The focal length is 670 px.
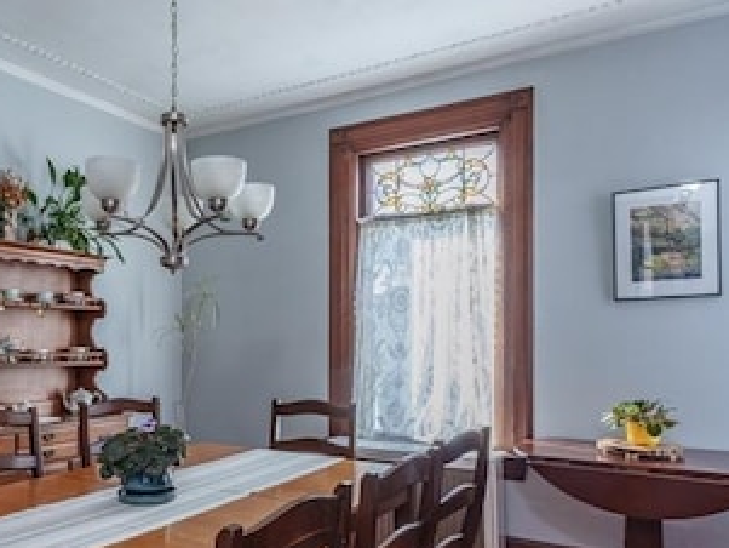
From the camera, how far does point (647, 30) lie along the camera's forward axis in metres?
3.47

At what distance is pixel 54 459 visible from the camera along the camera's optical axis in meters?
2.93

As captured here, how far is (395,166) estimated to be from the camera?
405cm

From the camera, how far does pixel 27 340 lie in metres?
3.32

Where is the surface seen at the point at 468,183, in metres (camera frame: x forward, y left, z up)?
(3.83, -0.51, 0.46)

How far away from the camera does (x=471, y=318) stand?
12.0 feet

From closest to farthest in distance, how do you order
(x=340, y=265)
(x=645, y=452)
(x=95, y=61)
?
(x=645, y=452) < (x=95, y=61) < (x=340, y=265)

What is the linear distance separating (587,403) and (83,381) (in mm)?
2645

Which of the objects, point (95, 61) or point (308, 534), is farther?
point (95, 61)

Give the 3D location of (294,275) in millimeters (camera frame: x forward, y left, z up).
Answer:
(4126, 456, -19)

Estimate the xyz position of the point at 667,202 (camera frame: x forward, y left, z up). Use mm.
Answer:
(3326, -1290, 290)

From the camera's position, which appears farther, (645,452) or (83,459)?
(645,452)

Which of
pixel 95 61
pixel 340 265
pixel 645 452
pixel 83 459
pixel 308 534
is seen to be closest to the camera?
pixel 308 534

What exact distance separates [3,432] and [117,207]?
4.70 feet

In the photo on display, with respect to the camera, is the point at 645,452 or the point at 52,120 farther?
the point at 52,120

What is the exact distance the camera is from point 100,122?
3919 mm

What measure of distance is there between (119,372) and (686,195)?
311cm

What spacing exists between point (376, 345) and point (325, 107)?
4.78 feet

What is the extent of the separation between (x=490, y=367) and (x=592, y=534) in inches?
35.8

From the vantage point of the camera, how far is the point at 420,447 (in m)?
3.70

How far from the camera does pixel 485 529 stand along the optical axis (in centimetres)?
321

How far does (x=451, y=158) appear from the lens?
12.8ft

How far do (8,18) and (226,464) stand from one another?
2187 millimetres
